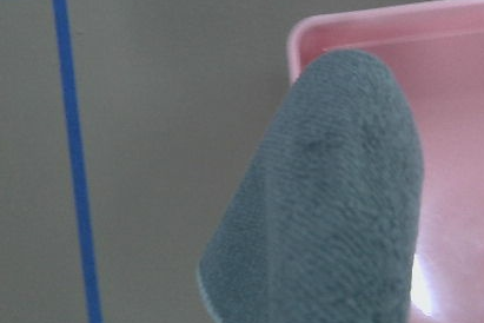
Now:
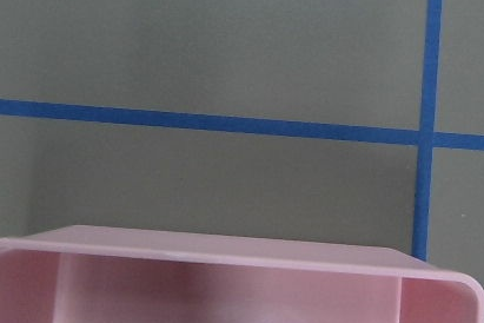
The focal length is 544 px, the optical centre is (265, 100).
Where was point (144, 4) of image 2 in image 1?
out of view
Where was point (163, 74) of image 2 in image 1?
out of view
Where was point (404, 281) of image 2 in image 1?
out of view
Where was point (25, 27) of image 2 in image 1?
out of view
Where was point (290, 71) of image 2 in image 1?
out of view
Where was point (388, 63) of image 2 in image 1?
out of view
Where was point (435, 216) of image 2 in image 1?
out of view
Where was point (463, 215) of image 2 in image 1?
out of view
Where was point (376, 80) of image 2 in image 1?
out of view
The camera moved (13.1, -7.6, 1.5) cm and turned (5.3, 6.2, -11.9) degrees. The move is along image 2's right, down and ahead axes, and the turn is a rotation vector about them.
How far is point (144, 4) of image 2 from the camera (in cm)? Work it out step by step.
Match in image 1: out of view, so can't triangulate
Depth ≈ 36.6 cm
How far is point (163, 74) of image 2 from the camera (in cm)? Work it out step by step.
Match in image 1: out of view, so can't triangulate
Depth ≈ 36.4 cm
